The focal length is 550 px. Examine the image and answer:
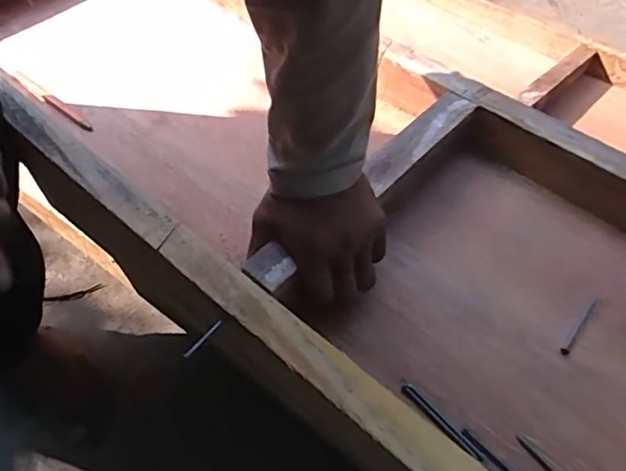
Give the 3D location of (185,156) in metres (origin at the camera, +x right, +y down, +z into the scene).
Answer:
(-0.143, -0.088, 0.593)

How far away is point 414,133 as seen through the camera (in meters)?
0.576

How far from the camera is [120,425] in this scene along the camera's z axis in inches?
28.58

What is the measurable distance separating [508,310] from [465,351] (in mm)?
61

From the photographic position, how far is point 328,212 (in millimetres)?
466

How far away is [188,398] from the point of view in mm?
775

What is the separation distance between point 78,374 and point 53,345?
0.229 feet

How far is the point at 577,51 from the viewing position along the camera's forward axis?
46.57 inches

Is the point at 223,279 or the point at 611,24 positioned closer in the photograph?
the point at 223,279

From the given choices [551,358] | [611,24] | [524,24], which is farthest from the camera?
[611,24]

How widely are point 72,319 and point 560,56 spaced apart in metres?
1.134

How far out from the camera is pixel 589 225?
0.567 m

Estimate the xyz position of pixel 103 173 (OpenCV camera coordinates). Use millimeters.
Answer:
(-198, -59, 495)

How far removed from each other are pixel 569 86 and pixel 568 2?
62.5 cm

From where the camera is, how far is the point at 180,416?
2.494ft

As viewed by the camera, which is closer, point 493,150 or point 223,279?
point 223,279

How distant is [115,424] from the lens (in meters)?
0.724

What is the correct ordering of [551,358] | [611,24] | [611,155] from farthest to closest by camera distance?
[611,24] → [611,155] → [551,358]

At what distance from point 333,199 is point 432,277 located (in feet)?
0.428

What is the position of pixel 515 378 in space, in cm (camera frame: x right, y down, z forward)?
(16.9, 12.0, 48.9)

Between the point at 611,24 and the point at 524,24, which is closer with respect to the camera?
the point at 524,24

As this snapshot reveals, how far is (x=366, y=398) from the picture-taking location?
15.86 inches

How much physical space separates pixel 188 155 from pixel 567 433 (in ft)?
1.439
